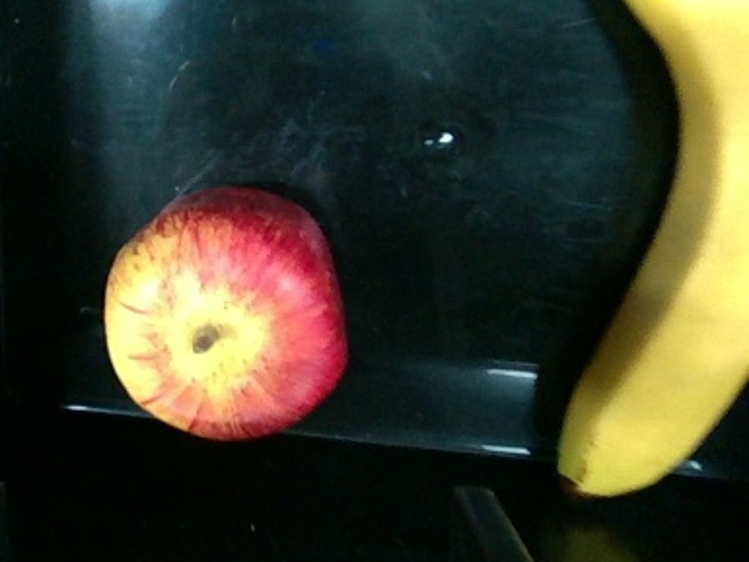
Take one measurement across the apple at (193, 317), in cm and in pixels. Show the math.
True size ≈ 6.5 cm
Edge pixels: (106, 327), (344, 301)
Size in pixels = sqrt((344 - 106)^2 + (327 - 301)^2) = 239 px
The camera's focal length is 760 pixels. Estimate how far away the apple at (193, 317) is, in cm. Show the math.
Depth = focal length * true size / size in pixels = 760 * 6.5 / 239 = 20.7 cm
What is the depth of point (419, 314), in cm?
26.1
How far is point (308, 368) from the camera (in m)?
0.202
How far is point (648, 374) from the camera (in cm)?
22.2
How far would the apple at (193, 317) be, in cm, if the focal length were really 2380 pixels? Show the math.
Depth = focal length * true size / size in pixels = 2380 * 6.5 / 239 = 64.7 cm
